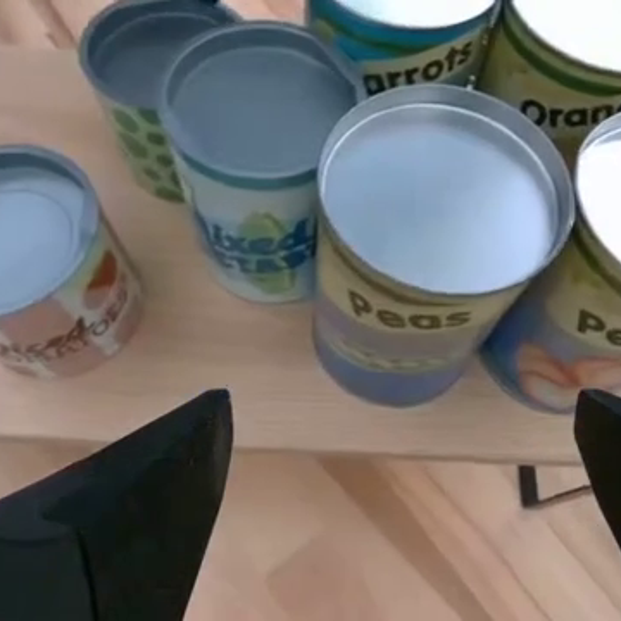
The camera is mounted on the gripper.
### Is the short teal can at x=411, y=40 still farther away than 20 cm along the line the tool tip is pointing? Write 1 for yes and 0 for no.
0

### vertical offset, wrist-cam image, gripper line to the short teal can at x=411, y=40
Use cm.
7.4 up

